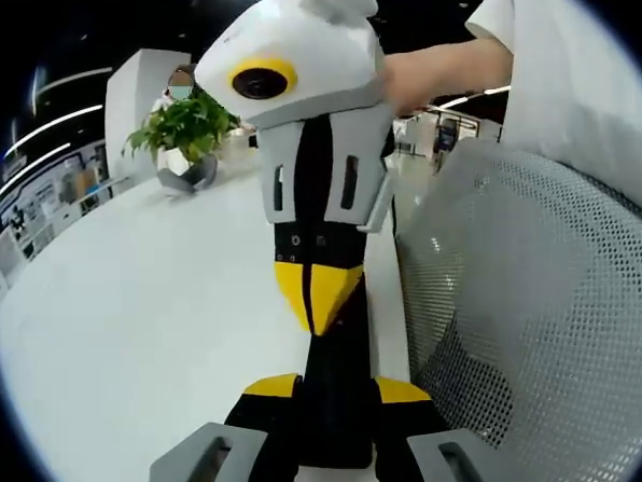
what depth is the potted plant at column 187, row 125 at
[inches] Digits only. 18.2
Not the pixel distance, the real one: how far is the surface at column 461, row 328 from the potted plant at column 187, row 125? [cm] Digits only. 67.1
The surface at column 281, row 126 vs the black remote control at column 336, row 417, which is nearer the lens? black remote control at column 336, row 417
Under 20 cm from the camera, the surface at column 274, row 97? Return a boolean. true
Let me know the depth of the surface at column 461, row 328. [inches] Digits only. 5.7
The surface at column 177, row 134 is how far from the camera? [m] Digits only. 0.463
